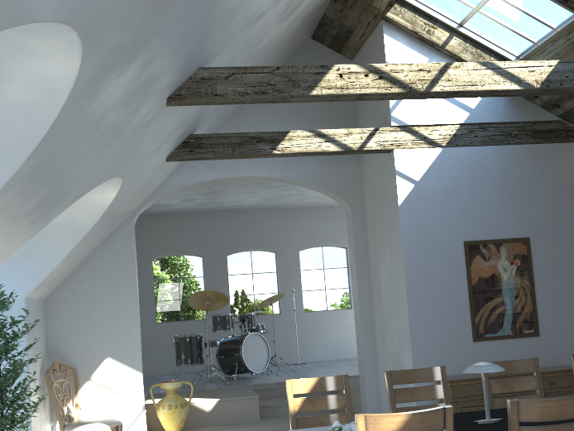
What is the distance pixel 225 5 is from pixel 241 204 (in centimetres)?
855

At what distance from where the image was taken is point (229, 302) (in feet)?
44.6

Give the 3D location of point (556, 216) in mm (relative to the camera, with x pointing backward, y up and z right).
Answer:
(-7896, -12, 2884)

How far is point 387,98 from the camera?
19.1 ft

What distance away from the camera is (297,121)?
29.2 ft

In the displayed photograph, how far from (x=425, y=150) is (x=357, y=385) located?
3306 mm

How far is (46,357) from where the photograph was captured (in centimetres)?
795

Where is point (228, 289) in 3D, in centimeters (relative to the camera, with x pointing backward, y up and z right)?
(-1362, -137, -109)

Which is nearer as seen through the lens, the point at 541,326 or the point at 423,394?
the point at 423,394

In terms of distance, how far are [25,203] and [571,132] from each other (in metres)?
5.98

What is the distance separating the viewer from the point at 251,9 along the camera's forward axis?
5.39 m

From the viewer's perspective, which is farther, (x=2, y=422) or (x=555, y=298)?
(x=555, y=298)

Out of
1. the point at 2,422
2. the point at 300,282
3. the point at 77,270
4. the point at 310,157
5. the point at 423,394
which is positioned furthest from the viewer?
the point at 300,282

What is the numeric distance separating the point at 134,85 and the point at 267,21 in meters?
2.06

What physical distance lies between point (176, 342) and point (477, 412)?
23.2 ft

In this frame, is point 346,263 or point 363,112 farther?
point 346,263

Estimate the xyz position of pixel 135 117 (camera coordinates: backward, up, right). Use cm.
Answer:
(-505, 67, -104)

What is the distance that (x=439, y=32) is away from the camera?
25.8 feet

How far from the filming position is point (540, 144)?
798 cm

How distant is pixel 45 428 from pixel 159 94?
169 inches

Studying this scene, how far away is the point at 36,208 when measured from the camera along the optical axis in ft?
15.7

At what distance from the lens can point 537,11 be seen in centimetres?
705

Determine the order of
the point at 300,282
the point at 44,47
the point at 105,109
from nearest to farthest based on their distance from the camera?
the point at 44,47 < the point at 105,109 < the point at 300,282
